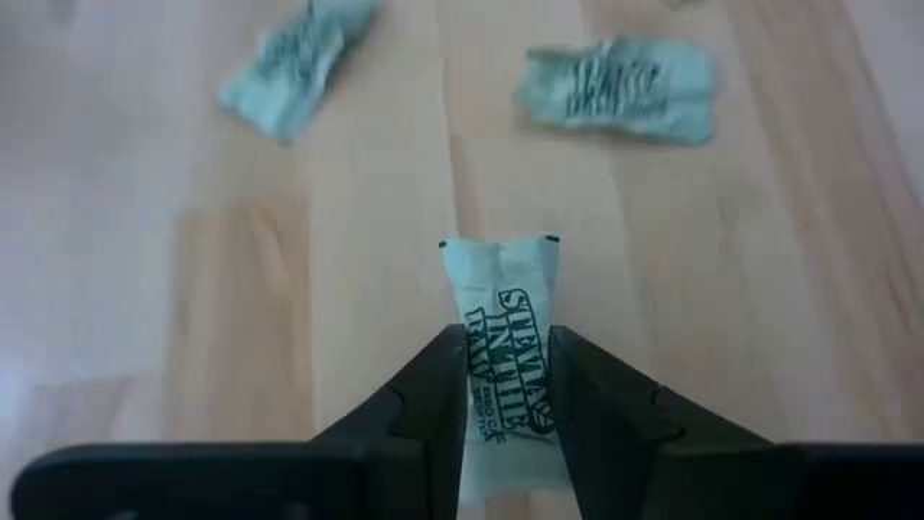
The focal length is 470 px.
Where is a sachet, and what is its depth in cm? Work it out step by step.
Position in the image: (508, 354)
Endpoints: (498, 244), (518, 488)
Apparent size = sqrt((518 - 498)^2 + (488 - 244)^2) = 245 px
Real size ≈ 5.6 cm
Distance = focal length * real size / apparent size = 470 * 5.6 / 245 = 10.7 cm
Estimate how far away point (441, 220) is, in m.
0.134
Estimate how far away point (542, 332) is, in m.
0.107
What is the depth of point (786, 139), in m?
0.130
